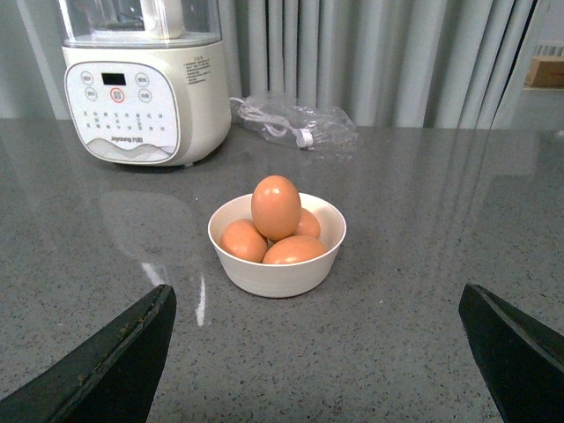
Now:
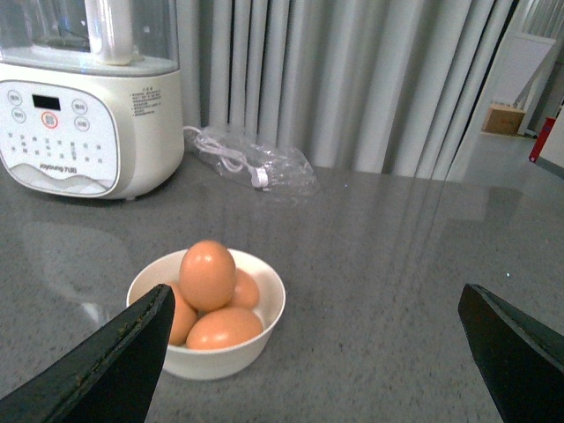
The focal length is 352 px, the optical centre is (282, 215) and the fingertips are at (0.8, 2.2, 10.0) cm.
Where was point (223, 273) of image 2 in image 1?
[290, 204]
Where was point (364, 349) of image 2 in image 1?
[421, 272]
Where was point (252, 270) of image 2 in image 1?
[312, 208]
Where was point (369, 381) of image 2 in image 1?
[429, 296]
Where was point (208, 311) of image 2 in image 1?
[277, 240]
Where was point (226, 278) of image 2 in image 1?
[293, 208]
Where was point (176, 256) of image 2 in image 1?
[243, 199]
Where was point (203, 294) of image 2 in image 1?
[273, 223]
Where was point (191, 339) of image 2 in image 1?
[267, 259]
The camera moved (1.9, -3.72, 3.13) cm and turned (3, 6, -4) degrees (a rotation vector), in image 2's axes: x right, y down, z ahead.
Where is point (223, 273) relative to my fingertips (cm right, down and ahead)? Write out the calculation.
Same point in image 1: (290, 204)
Lens distortion: small
Corrected for the turn = (290, 204) rotated by (-3, -6, 4) degrees = (253, 222)
Shift in y = 222 - 273 = -51 px
Pixels from centre = 222 - 215 = 7 px
Depth = (focal length × move down - pixels from centre × move ahead) / shift = (352 × (-3.72) - 7 × 3.13) / (-51) = (-1309.44 - 21.91) / (-51) = -1331.35 / (-51) = 26.1 cm
Right of the camera = (x - centre x) × depth / focal length = (223 - 282) × 26.1 / 352 = -4.4 cm
Down from the camera = (y - centre y) × depth / focal length = (273 - 215) × 26.1 / 352 = 4.3 cm
From the fingertips = (right, down, depth) - fingertips = (-4.4, 4.3, 26.1) - (0.8, 2.2, 10.0) = (-5.2, 2.1, 16.1) cm
Between the fingers? no
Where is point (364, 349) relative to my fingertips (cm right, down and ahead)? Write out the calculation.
Same point in image 1: (421, 272)
Lens distortion: small
Corrected for the turn = (421, 272) rotated by (-3, -6, 4) degrees = (376, 297)
Shift in y = 297 - 349 = -52 px
Pixels from centre = 297 - 215 = 82 px
Depth = (focal length × move down - pixels from centre × move ahead) / shift = (352 × (-3.72) - 82 × 3.13) / (-52) = (-1309.44 - 256.66) / (-52) = -1566.1 / (-52) = 30.1 cm
Right of the camera = (x - centre x) × depth / focal length = (364 - 282) × 30.1 / 352 = 7.0 cm
Down from the camera = (y - centre y) × depth / focal length = (349 - 215) × 30.1 / 352 = 11.5 cm
From the fingertips = (right, down, depth) - fingertips = (7.0, 11.5, 30.1) - (0.8, 2.2, 10.0) = (6.2, 9.3, 20.1) cm
Between the fingers? no
